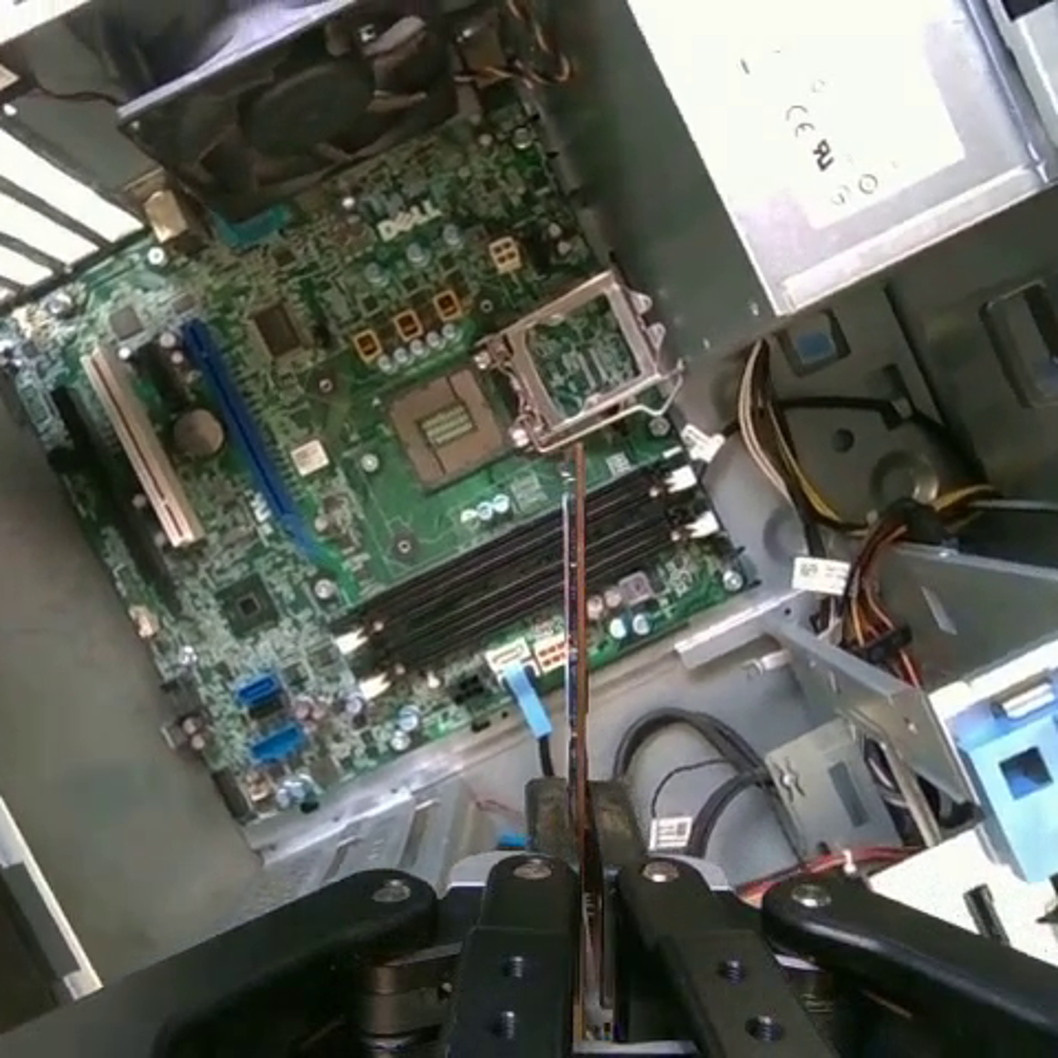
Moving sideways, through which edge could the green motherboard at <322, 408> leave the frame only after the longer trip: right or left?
Right
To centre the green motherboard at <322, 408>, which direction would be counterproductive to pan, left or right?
Right
